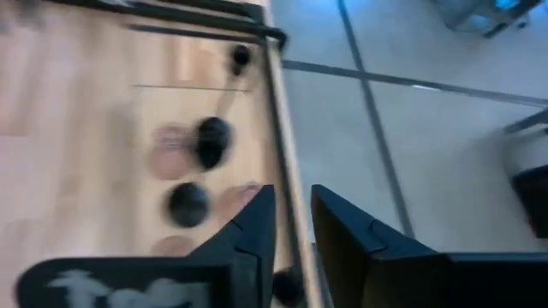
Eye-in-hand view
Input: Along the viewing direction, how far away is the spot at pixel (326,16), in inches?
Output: Around 86.0 inches.
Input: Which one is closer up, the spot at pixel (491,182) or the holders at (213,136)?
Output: The holders at (213,136).
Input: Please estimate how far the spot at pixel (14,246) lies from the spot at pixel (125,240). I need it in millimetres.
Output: Around 131 millimetres.
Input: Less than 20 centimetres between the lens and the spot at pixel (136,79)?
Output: No.
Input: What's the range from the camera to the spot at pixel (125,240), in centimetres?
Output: Around 41.1 centimetres.
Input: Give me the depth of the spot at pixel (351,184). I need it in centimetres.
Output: Around 162.7 centimetres.
